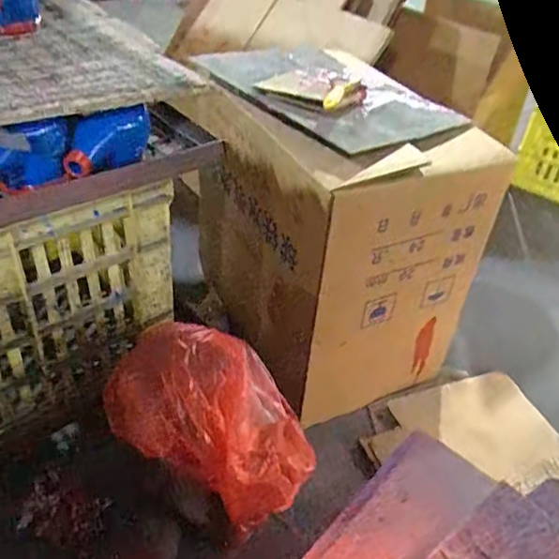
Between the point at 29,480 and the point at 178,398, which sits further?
the point at 29,480

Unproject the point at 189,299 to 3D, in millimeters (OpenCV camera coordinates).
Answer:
(-196, 44, 1233)

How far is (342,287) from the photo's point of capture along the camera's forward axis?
792 mm

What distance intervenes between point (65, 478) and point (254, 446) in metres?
0.349

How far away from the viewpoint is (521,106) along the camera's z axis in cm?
172.8

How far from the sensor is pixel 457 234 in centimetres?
81.9

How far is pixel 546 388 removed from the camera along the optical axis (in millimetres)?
1168

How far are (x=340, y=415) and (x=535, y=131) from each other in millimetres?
1210

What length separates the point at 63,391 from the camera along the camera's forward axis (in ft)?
2.569

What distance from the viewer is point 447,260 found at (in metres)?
0.847

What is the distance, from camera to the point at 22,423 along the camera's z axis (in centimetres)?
74.5

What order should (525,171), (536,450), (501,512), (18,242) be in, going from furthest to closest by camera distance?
(525,171)
(536,450)
(18,242)
(501,512)

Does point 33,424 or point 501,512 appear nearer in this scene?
point 501,512

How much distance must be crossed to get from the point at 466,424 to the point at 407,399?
0.109m

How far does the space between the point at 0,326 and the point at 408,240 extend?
52.3 centimetres

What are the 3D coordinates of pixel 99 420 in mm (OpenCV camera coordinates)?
(-263, 207, 827)

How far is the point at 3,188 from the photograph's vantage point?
0.566 metres

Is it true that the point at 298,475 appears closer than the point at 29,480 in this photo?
Yes

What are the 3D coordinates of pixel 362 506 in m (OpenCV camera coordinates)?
(0.076, 0.208, 0.516)

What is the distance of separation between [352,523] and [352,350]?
1.324 ft

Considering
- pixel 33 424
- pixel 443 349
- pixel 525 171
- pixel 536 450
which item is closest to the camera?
pixel 33 424

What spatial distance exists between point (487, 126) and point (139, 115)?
134.0 centimetres

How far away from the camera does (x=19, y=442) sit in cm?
75.5
